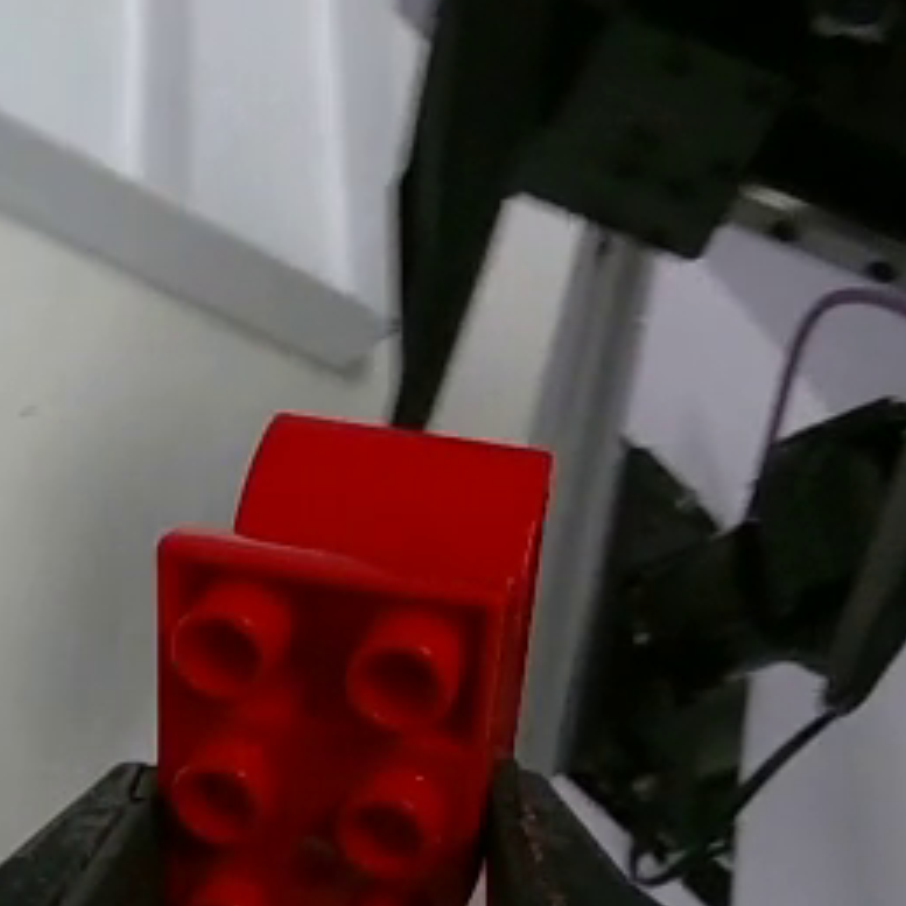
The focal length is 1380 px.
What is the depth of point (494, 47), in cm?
20.4
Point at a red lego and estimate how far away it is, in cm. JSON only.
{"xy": [344, 634], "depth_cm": 12.6}
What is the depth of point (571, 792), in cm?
54.2
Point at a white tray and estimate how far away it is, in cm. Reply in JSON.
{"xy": [103, 12], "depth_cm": 50.4}
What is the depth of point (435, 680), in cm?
12.5
